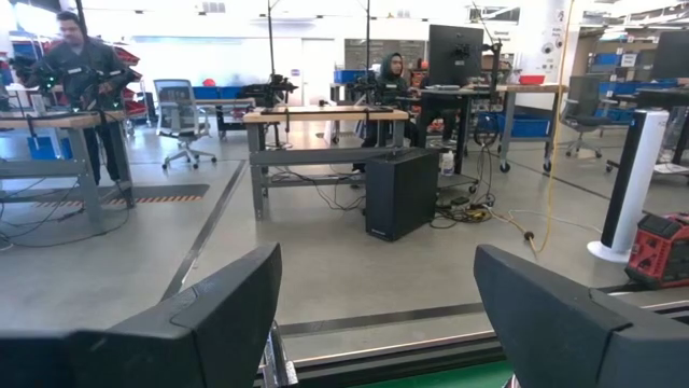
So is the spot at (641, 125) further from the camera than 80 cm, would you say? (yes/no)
Yes
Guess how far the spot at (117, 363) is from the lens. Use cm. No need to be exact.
4 cm
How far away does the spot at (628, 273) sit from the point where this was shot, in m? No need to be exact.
1.90 m
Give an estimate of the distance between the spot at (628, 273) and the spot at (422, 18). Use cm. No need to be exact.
305 cm
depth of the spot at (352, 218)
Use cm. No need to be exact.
260 cm
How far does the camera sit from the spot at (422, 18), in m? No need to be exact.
3.72 m
